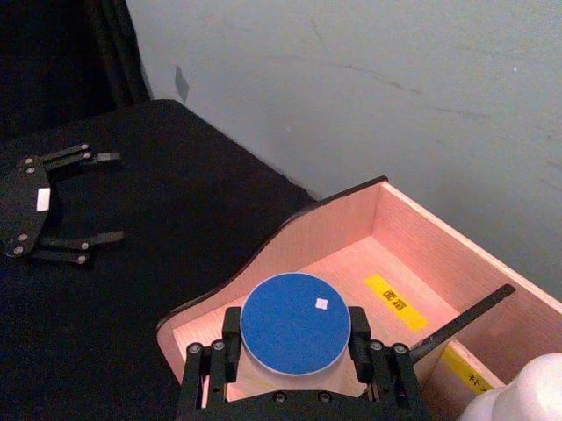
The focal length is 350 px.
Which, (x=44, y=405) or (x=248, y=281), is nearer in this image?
(x=248, y=281)

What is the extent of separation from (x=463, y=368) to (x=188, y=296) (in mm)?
258

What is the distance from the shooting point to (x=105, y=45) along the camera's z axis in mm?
756

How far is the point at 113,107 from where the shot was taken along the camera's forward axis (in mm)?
849

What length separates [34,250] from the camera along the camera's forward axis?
0.24m

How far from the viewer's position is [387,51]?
0.941ft

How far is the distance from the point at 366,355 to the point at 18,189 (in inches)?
10.84

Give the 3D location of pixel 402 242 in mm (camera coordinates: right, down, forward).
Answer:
(92, 24, 258)

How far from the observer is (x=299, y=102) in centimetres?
41.1

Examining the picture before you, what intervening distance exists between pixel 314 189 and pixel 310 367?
340mm

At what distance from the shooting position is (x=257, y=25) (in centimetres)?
41.4

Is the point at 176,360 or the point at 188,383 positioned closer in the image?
the point at 188,383

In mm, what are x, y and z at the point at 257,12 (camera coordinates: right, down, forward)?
(-25, -232, 402)

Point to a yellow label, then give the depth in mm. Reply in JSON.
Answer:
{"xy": [395, 301], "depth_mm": 240}

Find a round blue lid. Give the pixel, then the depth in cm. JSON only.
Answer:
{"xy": [296, 324], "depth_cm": 14.6}

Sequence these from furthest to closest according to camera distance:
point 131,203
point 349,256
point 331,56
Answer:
1. point 131,203
2. point 331,56
3. point 349,256

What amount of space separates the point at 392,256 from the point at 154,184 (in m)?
0.36

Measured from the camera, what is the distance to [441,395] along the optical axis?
0.19m

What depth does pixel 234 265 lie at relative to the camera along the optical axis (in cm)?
38.1
